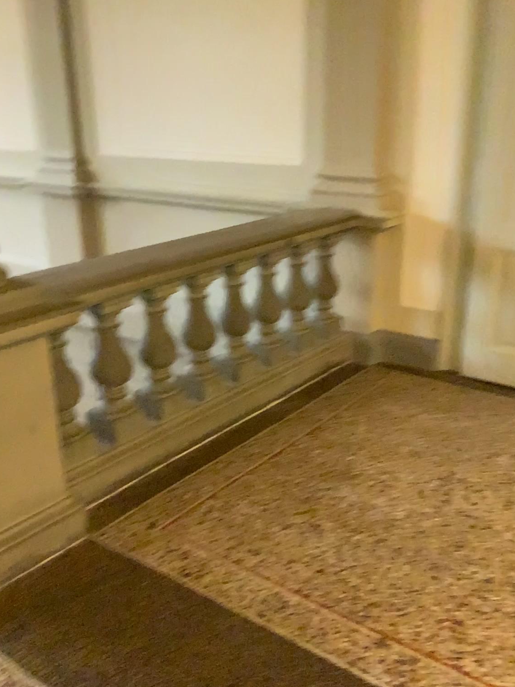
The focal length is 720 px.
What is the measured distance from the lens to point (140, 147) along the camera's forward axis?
4959 mm

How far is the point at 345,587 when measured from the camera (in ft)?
7.82

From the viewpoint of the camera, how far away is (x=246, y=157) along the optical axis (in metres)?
4.67

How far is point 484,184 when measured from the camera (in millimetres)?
3785

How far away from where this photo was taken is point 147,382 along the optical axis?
10.8 feet

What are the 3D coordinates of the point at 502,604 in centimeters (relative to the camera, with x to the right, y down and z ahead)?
(78, 83, 230)

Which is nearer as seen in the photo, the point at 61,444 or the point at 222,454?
the point at 61,444

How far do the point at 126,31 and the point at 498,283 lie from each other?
9.50ft

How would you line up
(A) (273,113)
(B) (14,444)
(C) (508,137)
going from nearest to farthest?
1. (B) (14,444)
2. (C) (508,137)
3. (A) (273,113)

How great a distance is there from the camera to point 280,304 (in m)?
3.98

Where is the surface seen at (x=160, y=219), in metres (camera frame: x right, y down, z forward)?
(-0.66, -0.85, 4.96)

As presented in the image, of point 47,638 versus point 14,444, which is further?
point 14,444

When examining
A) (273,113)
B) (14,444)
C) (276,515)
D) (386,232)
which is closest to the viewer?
(14,444)

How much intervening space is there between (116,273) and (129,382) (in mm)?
684

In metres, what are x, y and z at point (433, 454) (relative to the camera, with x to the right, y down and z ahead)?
(0.79, 0.50, 3.25)

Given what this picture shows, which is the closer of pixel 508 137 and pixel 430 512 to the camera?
pixel 430 512

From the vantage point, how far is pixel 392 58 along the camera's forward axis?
12.9 ft

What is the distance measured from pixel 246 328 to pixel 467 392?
124cm

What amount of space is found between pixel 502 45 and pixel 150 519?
9.16ft

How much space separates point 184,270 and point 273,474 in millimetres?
954

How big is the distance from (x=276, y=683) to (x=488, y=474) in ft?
4.79

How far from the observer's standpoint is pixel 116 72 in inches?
192

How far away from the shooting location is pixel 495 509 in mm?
2811
